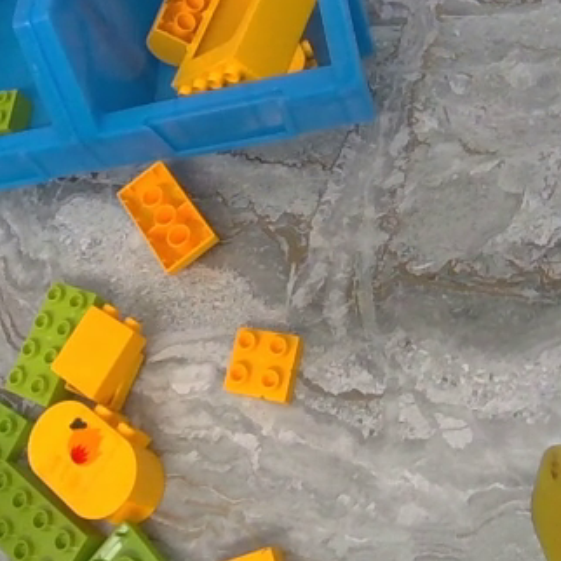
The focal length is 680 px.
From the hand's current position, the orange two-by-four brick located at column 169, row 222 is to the left.
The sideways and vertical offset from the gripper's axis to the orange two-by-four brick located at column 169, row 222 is 1.3 centimeters to the left and 8.1 centimeters down.
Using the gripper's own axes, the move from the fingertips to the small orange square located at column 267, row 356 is 3.4 centimeters to the right, 12.0 centimeters down and 19.5 centimeters forward.
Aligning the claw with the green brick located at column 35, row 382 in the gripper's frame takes 8.3 centimeters to the left and 15.2 centimeters down.
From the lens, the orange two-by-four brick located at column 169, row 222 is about 36.4 centimeters away.
